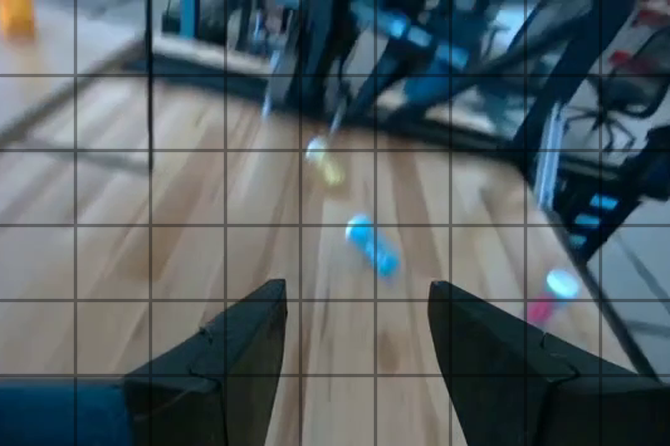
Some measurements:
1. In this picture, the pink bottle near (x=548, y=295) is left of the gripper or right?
Right.
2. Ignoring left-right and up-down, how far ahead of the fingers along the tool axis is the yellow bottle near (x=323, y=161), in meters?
0.419 m.
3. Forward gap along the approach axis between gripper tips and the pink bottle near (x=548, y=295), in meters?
0.231 m.
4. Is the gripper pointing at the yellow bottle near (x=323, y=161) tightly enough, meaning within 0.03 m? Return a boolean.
False
